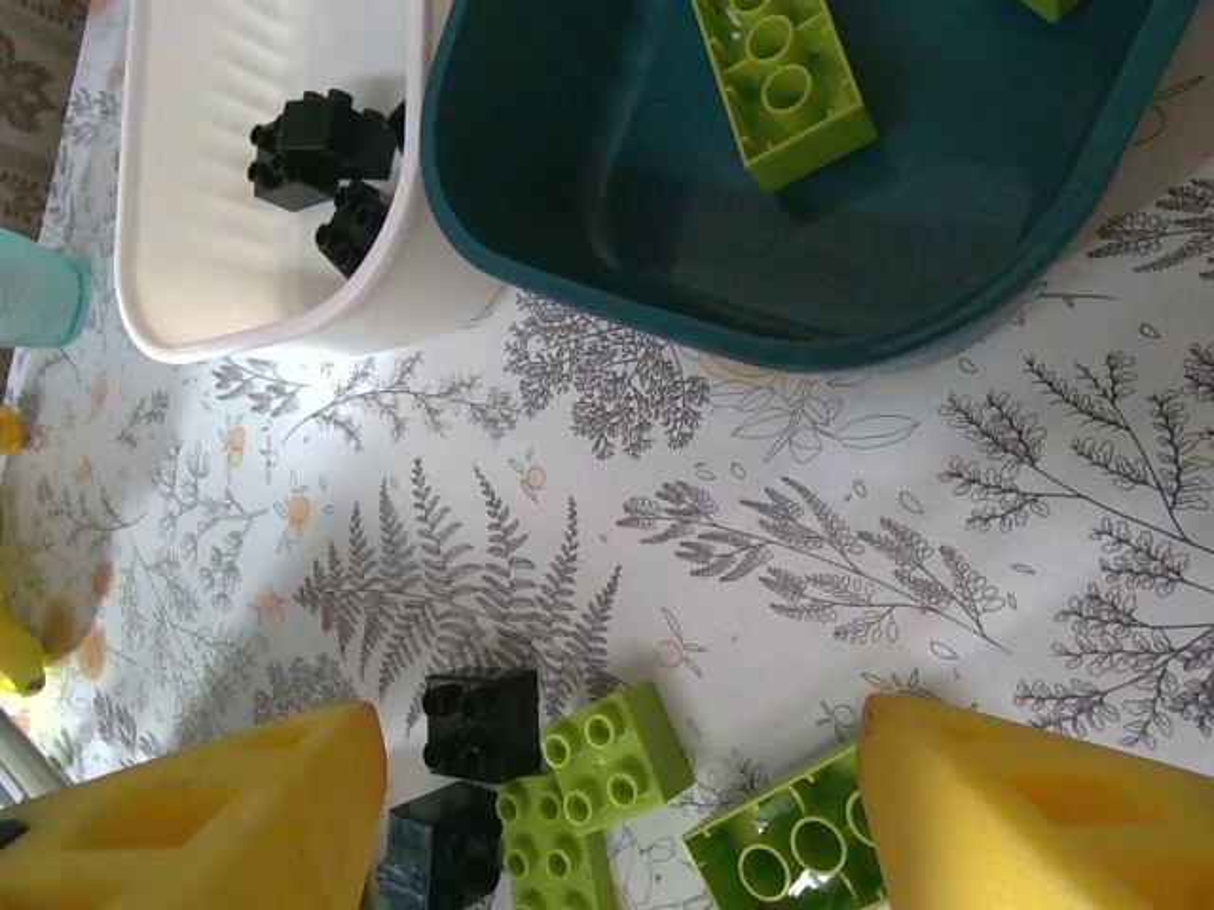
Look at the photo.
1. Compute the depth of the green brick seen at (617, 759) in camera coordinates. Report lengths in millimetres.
I'd say 203mm.
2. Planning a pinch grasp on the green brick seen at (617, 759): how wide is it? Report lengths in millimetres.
I'd put it at 35mm.
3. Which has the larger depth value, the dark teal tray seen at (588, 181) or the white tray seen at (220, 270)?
That would be the white tray.
